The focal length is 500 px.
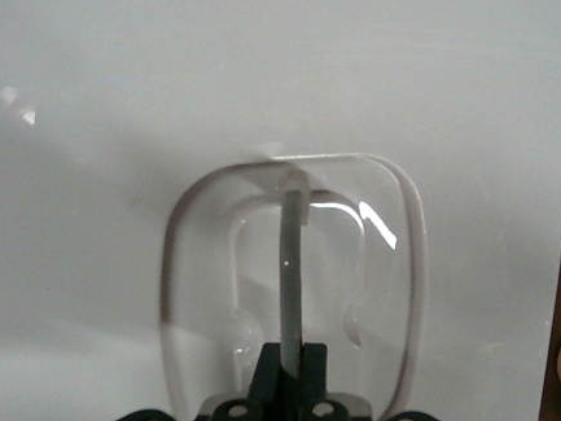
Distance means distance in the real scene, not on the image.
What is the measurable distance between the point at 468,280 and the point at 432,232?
1.13 inches

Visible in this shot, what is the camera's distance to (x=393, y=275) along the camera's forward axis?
19.5cm

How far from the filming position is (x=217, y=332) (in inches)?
7.34

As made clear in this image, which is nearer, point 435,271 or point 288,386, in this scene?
point 288,386

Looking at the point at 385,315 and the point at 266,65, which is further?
the point at 385,315

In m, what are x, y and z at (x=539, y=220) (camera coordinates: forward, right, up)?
(0.196, 0.106, -0.004)

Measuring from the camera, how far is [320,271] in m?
0.187

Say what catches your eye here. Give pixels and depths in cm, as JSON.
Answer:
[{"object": "lid", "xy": [424, 78], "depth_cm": 17.1}]

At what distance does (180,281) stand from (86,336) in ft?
0.120

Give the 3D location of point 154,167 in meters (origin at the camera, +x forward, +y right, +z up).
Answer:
(0.168, -0.041, 0.014)

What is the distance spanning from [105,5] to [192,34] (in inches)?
1.02

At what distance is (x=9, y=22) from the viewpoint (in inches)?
5.79

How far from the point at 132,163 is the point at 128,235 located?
0.081ft

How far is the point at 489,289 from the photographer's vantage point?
0.205 m

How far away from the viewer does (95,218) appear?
0.171 m

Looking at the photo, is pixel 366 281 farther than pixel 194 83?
Yes

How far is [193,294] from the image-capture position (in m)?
0.183

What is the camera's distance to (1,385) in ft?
0.585
